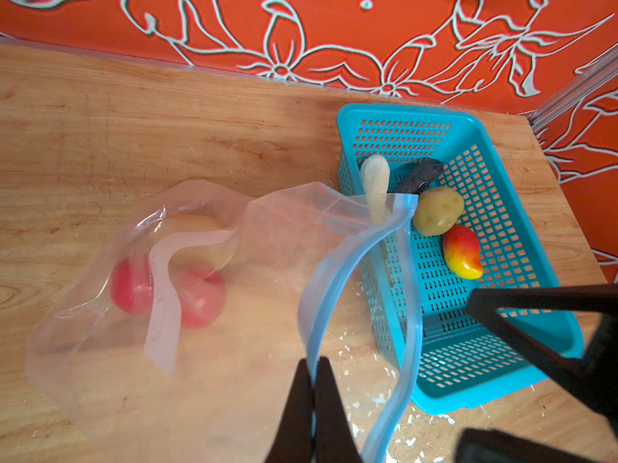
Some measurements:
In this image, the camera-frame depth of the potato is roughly 40.5 centimeters.
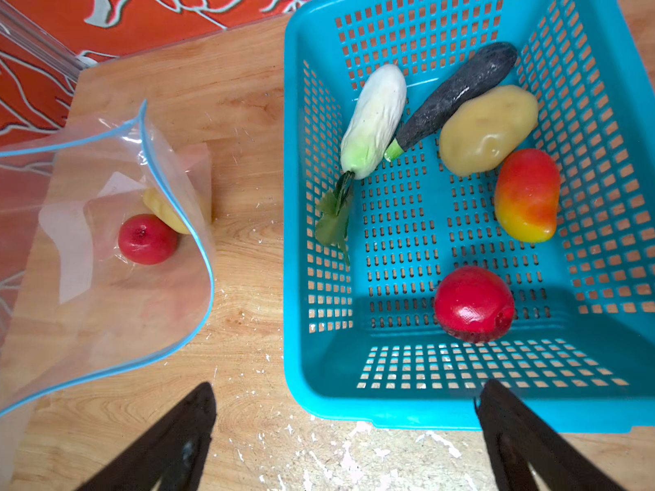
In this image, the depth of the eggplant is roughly 29.0 centimeters.
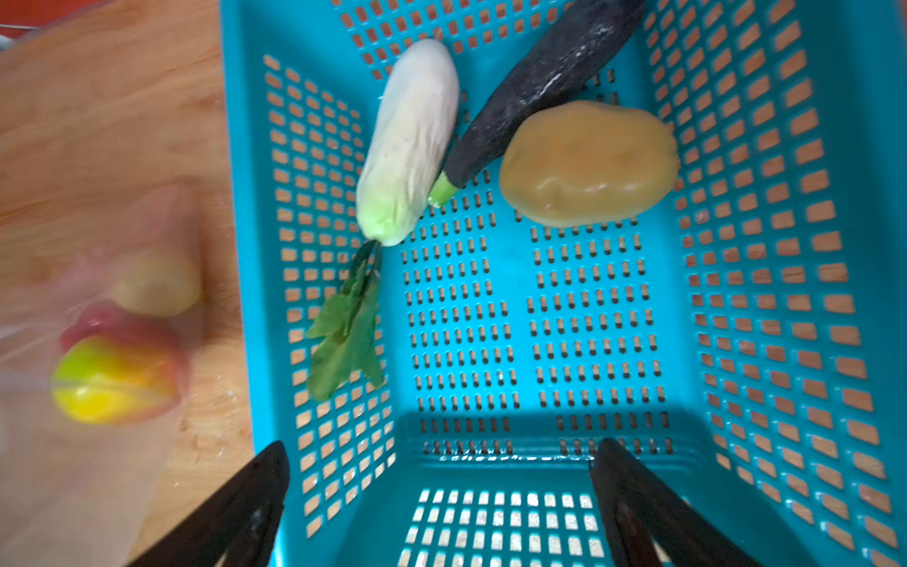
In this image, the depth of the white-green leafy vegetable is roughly 20.3 centimeters.
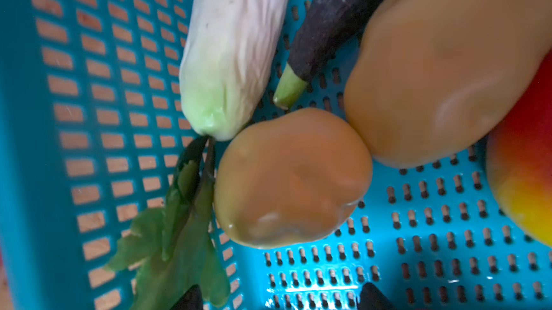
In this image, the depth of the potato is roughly 9.9 centimeters.
